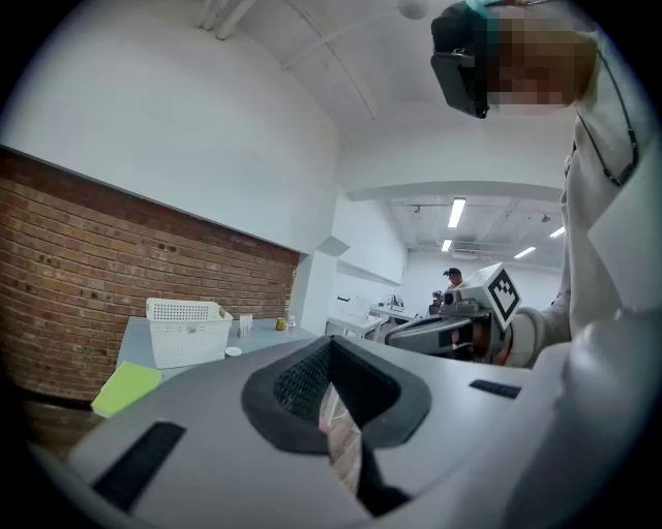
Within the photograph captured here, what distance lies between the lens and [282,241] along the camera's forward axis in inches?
47.70

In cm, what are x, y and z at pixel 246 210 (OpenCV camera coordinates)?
(-56.6, -35.0, 93.9)

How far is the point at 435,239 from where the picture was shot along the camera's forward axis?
14.713 ft

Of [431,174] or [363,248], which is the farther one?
[363,248]

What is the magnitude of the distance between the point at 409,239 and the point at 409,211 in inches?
68.82

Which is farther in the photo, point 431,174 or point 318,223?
point 318,223

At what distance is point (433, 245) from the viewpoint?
15.840 feet

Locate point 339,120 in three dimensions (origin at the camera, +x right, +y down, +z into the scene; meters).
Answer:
(0.102, -1.753, 1.523)

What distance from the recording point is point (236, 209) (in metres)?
0.88

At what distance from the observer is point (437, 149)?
41.36 inches

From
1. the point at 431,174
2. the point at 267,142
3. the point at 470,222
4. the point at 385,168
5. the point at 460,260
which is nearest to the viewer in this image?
the point at 267,142

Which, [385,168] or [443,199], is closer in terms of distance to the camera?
[385,168]

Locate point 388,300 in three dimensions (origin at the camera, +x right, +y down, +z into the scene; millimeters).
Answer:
(1603, 1068, 4181)

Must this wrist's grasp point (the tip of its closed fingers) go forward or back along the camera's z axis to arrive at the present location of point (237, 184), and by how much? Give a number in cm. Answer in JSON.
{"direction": "forward", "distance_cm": 74.5}

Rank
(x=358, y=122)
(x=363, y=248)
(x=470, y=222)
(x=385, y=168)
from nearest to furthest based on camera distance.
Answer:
(x=385, y=168), (x=358, y=122), (x=363, y=248), (x=470, y=222)

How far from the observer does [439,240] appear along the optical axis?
4.48 meters

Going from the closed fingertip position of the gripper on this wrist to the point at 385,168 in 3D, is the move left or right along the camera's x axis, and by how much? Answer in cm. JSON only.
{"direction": "right", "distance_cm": 50.3}

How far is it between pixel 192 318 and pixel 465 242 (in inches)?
244.91

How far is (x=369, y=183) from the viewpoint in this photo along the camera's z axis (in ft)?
4.51

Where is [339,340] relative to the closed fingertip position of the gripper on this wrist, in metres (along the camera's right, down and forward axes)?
(-0.002, -0.001, -0.012)

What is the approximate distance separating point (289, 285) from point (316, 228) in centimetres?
61.9

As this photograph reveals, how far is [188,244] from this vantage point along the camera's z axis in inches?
30.04

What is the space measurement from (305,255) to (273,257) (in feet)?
1.08

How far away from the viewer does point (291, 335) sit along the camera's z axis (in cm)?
82.9

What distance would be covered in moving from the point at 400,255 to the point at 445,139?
385.3 cm

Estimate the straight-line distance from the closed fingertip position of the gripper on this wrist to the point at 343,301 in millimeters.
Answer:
1899

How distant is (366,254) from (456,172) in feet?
5.74
